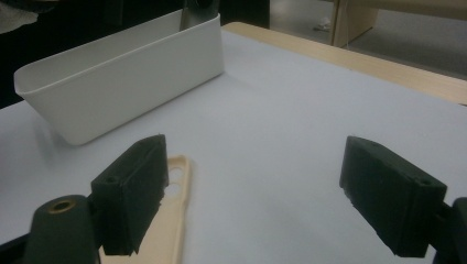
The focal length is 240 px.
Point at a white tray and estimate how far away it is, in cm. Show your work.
Pixel: (89, 87)
Opposite edges: (37, 110), (220, 45)
Apparent size = sqrt((220 - 37)^2 + (110 - 45)^2) = 194 px
Actual size: about 25.6 cm
Depth = focal length * actual size / apparent size = 240 * 25.6 / 194 = 31.7 cm
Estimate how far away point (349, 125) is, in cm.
29.0
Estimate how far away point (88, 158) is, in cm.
30.8
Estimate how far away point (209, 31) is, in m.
0.35
